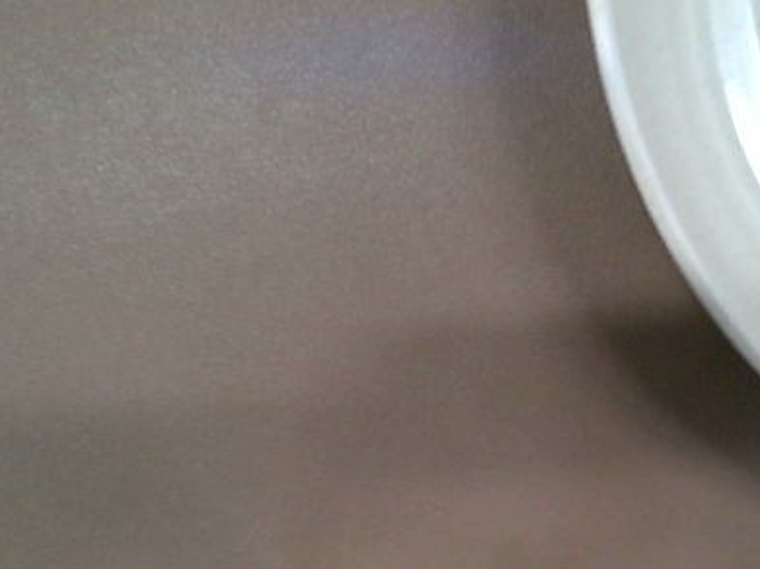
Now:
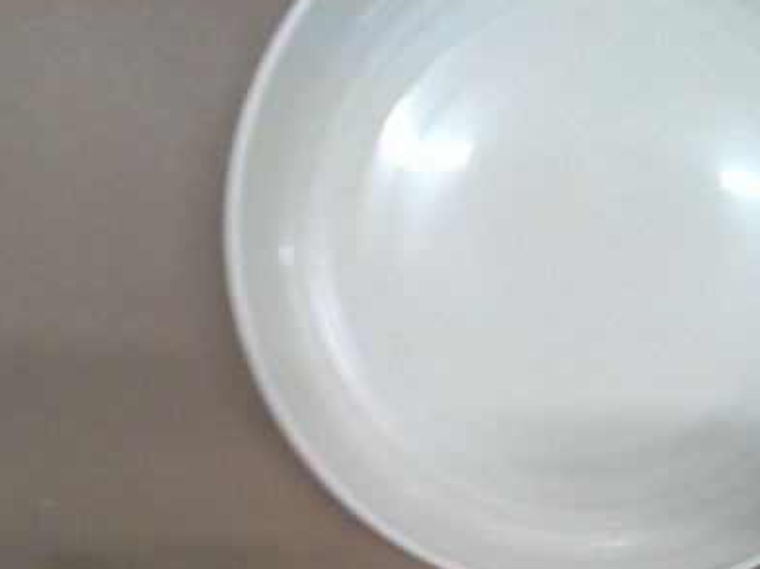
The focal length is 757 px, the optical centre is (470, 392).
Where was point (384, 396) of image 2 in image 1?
out of view
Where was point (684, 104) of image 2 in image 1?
out of view
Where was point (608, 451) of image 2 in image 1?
out of view
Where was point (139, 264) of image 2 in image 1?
[386, 162]
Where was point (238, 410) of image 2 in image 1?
[590, 367]
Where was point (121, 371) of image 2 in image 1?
[387, 348]
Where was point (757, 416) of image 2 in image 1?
out of view
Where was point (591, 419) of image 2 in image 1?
out of view
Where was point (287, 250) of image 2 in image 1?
[674, 47]
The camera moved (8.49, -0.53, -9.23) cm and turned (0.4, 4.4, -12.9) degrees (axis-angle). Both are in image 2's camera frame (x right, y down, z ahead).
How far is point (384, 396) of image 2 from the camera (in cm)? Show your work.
In image 1: out of view, so can't triangulate
Depth by eye ≈ 22.6 cm
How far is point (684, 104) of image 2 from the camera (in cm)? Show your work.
In image 1: out of view, so can't triangulate
Depth by eye ≈ 21.0 cm
